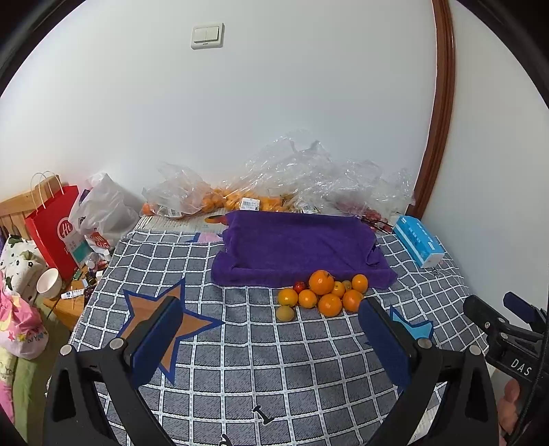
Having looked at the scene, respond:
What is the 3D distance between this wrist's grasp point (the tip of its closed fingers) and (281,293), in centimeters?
22.4

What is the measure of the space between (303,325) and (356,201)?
0.37 metres

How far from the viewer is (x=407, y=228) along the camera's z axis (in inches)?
19.37

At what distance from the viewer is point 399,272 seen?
43.5cm

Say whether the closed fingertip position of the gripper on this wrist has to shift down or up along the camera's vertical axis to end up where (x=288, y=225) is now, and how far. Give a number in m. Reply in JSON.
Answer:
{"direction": "up", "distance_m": 0.068}

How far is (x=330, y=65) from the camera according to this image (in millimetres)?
434

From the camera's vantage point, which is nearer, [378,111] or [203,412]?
[203,412]

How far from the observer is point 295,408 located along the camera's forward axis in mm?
207

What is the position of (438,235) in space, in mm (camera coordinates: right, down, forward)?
(623, -10, 604)

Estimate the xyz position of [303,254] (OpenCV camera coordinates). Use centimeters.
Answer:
(7.1, 3.5, 45.8)

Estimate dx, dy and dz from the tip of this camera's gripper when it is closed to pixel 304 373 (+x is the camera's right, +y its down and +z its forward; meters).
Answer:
(0.046, 0.153, 0.117)

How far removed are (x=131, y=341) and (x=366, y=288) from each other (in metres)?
0.38

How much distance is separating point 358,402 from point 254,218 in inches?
17.58

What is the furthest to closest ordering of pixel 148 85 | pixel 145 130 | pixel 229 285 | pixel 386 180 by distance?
pixel 386 180, pixel 145 130, pixel 148 85, pixel 229 285

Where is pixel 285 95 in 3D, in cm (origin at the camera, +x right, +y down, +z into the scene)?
(4.1, -39.9, 49.1)

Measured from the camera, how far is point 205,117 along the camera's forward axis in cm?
50.9

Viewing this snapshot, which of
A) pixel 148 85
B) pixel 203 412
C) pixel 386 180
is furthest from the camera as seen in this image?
pixel 386 180

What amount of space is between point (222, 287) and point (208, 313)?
62 mm

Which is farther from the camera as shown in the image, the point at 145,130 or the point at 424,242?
the point at 145,130

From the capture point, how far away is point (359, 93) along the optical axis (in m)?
0.49

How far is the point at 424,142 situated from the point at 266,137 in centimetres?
59.3

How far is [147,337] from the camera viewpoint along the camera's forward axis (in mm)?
69

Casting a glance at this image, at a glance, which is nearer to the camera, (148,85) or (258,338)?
(258,338)

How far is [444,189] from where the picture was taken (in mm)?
559

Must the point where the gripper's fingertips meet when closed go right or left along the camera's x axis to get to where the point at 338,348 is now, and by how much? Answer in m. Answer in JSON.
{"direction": "right", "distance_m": 0.104}

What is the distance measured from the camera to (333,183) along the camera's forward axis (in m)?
0.52

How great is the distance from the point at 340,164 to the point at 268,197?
0.22m
